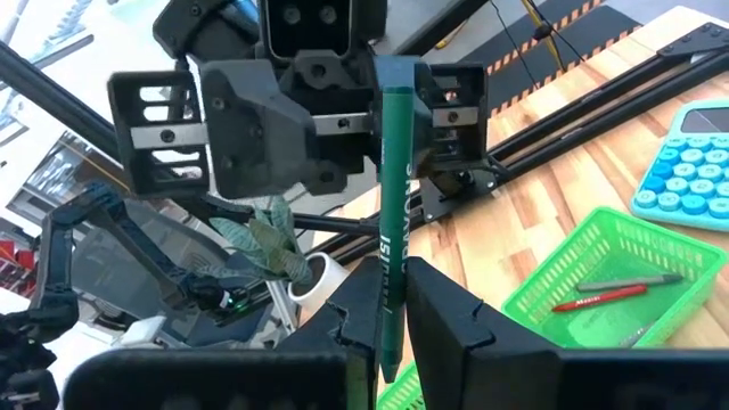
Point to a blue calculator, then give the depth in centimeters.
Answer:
(688, 171), 37.1 centimeters

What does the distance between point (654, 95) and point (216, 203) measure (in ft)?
2.154

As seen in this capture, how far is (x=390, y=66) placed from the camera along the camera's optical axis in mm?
168

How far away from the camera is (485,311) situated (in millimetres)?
71

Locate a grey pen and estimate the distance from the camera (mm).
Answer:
[625,283], 364 mm

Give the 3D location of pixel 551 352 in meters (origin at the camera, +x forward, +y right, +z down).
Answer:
(0.040, 0.021, 0.016)

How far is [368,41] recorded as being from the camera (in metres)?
0.194

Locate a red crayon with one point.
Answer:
(603, 297)

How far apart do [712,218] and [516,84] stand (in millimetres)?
2129

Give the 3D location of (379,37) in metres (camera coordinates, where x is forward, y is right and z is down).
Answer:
(0.194, 0.011, -0.090)

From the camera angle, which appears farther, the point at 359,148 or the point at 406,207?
the point at 359,148

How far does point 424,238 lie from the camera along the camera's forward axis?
610 millimetres

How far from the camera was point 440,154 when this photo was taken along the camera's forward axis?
0.691 feet

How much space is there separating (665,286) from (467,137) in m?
0.288

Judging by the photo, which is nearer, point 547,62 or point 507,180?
point 507,180

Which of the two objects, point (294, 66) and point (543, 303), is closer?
point (294, 66)

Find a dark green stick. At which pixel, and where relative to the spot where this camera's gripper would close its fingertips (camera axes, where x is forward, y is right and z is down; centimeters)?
(395, 205), offset (-1.3, -0.1, -1.9)

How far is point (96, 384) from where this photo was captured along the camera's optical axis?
1.39 inches

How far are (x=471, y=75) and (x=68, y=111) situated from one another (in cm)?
56.3

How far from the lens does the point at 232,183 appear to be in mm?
163

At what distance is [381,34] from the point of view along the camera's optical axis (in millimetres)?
194
